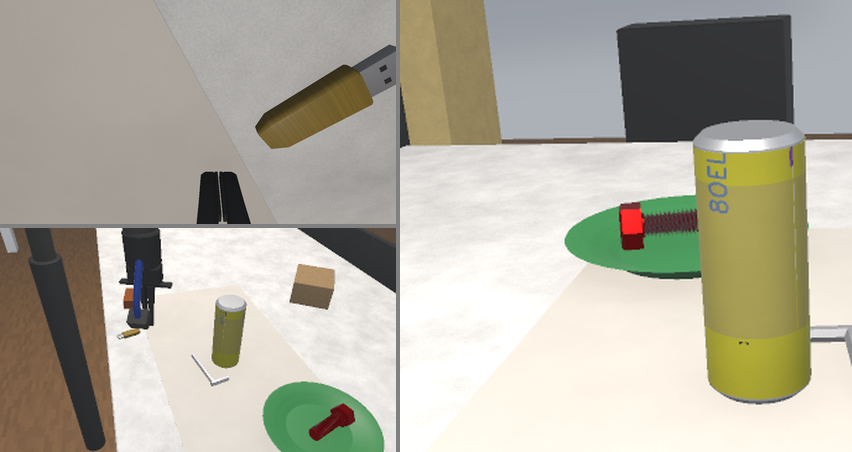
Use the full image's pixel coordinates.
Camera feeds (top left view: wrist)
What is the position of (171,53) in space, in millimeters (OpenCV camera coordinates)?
(-9, -20, 64)

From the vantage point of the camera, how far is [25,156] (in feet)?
0.31

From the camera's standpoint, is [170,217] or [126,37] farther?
[170,217]

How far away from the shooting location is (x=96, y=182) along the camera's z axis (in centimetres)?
10.4

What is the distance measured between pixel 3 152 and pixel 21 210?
0.178ft

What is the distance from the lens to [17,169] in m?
0.10

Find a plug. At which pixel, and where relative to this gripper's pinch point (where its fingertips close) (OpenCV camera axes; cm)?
(328,100), offset (3.4, -3.4, -2.8)

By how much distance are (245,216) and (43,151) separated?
0.10 meters

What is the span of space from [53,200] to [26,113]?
0.07 metres

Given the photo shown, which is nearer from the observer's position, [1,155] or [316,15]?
[316,15]

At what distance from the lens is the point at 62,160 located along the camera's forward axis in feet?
0.31

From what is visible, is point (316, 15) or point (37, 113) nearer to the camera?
point (316, 15)

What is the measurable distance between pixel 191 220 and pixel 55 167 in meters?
0.08

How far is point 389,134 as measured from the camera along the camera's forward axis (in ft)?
0.26

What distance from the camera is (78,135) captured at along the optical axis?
0.09 m

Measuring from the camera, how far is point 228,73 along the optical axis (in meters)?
0.07

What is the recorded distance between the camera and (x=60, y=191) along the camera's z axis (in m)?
0.11

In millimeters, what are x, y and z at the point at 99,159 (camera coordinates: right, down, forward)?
(-48, 23, 93)
